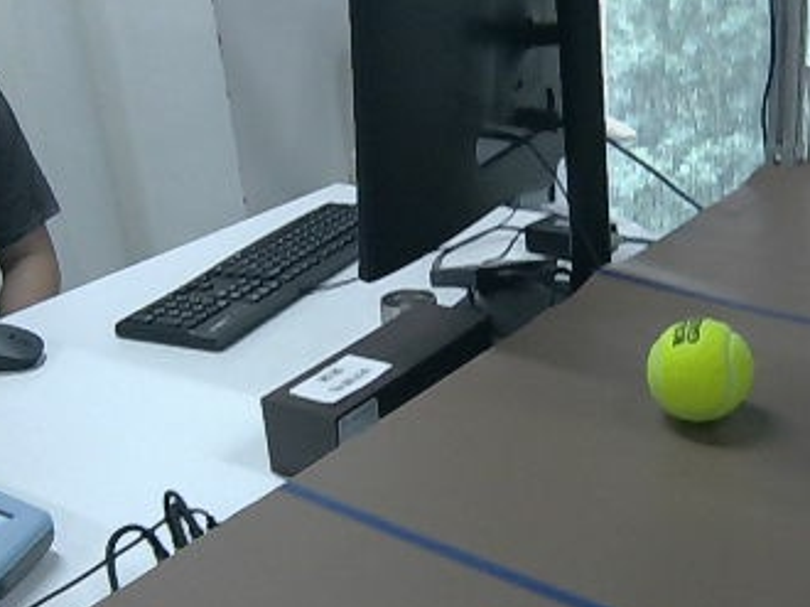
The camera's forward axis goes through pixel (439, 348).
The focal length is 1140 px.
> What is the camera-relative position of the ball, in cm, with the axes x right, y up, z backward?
16.7, -0.9, -73.6
